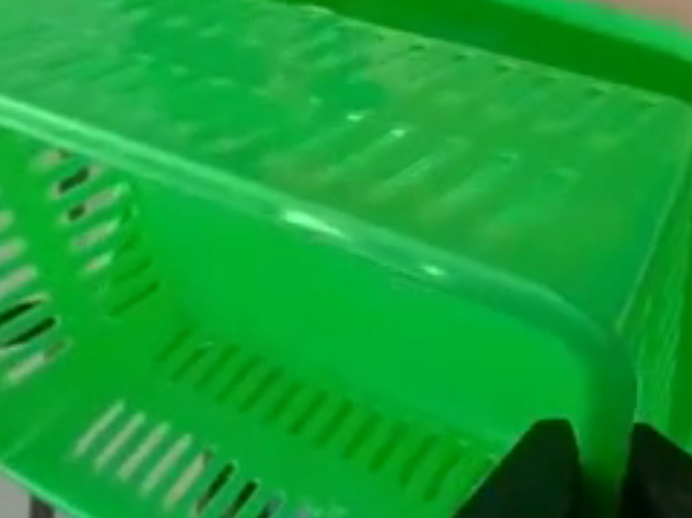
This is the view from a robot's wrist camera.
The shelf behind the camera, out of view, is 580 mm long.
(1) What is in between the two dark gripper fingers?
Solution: The basket's rim
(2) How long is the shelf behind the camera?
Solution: The shelf behind the camera is 580 mm long.
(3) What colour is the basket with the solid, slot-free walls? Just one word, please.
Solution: Slotted
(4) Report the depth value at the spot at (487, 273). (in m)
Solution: 0.09 metres
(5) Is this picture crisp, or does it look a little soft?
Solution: A little soft and blurry
